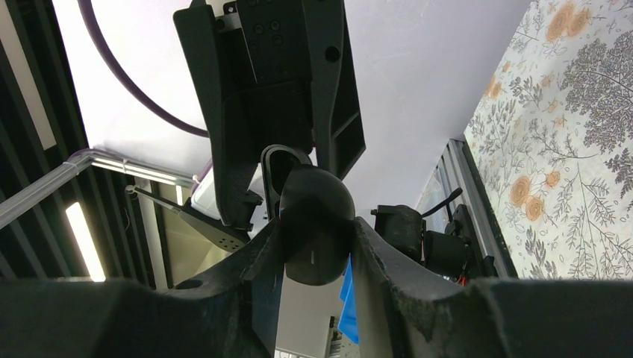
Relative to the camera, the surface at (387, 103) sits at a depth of 68.0 centimetres.
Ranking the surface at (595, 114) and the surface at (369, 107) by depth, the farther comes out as the surface at (369, 107).
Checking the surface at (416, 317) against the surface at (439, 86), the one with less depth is the surface at (416, 317).
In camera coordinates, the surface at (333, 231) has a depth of 11.9 centimetres.
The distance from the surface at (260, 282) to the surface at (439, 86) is 64.7 centimetres.
